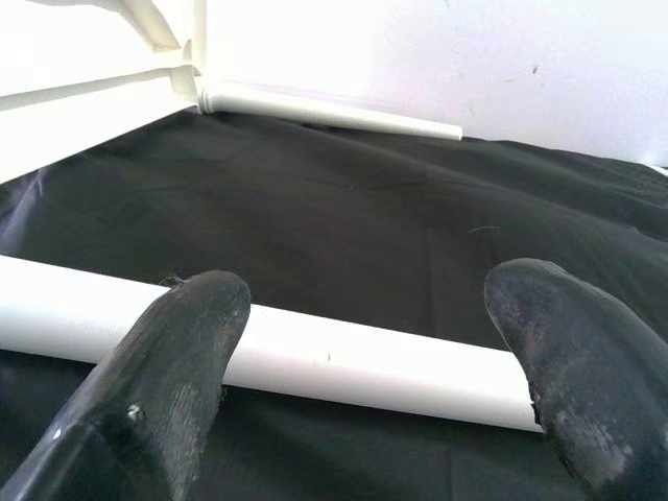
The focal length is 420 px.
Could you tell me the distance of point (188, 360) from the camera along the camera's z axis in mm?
69

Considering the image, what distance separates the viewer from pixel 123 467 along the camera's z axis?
5.7cm

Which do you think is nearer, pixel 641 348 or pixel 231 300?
pixel 641 348

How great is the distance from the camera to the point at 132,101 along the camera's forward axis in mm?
439

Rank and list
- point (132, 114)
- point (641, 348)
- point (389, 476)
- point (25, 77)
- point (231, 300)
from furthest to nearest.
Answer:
point (132, 114) → point (25, 77) → point (389, 476) → point (231, 300) → point (641, 348)

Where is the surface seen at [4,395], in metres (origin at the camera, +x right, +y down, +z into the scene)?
(-0.144, 0.066, 0.185)

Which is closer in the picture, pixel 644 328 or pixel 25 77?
pixel 644 328

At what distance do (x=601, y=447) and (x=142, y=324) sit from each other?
0.074 m

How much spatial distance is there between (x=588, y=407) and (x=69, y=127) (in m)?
0.399

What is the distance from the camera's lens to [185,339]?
70mm

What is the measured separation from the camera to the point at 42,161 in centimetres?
32.1

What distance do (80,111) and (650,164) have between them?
2.470 ft

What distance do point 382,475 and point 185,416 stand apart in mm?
151

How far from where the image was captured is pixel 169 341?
0.067 m

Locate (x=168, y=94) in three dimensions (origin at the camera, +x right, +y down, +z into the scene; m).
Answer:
(-0.205, -0.187, 0.521)

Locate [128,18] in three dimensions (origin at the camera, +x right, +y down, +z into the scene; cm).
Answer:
(-19.8, -21.9, 40.5)

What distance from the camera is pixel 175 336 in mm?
69

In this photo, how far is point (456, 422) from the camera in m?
0.212

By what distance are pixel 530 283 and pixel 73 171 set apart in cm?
37.8

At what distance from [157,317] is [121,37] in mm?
425

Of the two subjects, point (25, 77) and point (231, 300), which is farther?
point (25, 77)

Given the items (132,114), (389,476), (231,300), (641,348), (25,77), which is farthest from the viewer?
(132,114)

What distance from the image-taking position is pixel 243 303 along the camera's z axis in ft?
0.317
